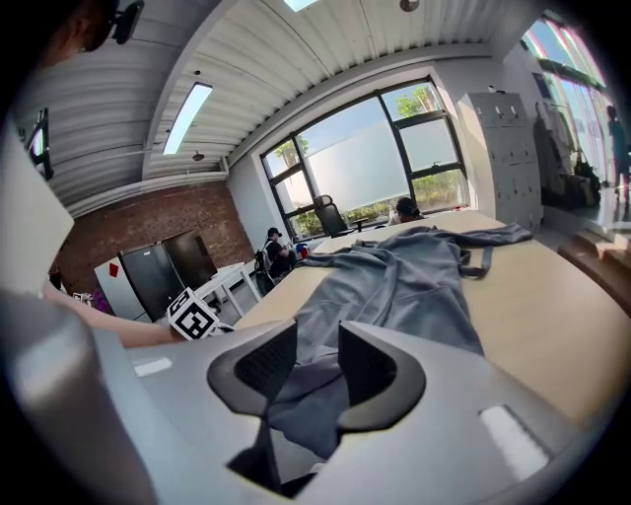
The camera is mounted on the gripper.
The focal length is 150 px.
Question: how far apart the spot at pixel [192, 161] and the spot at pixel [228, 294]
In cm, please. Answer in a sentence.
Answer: distance from the spot at pixel [192, 161] to the spot at pixel [228, 294] is roughly 274.7 cm

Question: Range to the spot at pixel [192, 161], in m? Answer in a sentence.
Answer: The distance from the camera to the spot at pixel [192, 161] is 2.148 m.

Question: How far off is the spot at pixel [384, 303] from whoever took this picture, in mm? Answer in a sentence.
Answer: Looking through the camera, the spot at pixel [384, 303] is about 306 mm away.

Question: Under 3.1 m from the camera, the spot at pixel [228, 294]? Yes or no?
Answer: yes

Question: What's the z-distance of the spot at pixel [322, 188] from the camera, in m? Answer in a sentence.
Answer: The z-distance from the camera to the spot at pixel [322, 188] is 2.674 m.

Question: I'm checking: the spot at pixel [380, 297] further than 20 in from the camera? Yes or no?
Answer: no

